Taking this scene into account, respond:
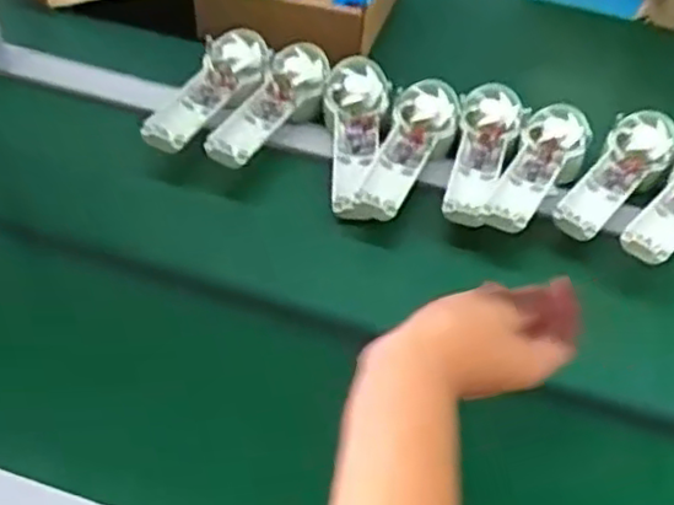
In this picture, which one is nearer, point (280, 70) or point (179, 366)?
point (179, 366)

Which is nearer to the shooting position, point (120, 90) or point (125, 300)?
point (125, 300)

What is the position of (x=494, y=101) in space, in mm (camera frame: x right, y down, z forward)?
(152, -145, 778)

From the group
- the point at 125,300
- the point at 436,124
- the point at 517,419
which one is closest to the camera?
the point at 517,419

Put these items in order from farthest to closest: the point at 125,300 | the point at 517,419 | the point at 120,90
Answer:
the point at 120,90 → the point at 125,300 → the point at 517,419

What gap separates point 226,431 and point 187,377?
0.057 m

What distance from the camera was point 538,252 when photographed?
27.12 inches

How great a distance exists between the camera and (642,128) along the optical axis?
75.1cm

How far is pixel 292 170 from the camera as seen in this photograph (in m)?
0.742

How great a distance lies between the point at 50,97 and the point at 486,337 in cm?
56.2

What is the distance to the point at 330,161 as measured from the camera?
0.758 meters

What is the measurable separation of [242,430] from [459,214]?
26.2 centimetres

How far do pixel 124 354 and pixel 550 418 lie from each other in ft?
1.170

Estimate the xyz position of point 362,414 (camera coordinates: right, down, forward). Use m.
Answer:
(0.014, 0.085, 0.417)

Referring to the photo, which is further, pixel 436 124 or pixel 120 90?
pixel 120 90

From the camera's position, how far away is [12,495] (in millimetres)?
515

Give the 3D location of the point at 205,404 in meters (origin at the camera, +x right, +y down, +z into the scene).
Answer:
(-0.111, 0.129, 0.681)

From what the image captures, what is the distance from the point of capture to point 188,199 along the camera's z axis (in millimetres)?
723

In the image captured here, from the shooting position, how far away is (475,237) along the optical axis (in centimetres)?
69.2

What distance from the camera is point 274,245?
27.61 inches

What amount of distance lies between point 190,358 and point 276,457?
0.112m

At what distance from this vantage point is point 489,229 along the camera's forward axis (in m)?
0.690

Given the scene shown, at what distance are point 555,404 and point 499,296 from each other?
0.161 metres
